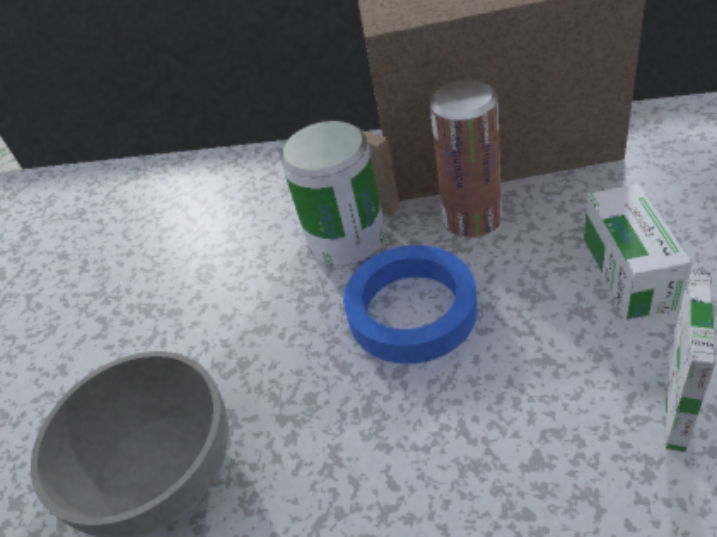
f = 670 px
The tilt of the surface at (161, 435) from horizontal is 0°.
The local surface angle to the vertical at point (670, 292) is 0°.
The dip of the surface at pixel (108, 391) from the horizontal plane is 81°.
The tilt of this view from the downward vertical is 45°.
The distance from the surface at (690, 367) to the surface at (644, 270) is 11.9cm.
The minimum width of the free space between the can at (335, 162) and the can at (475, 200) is 5.4cm.
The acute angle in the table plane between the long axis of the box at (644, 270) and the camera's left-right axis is 83°.
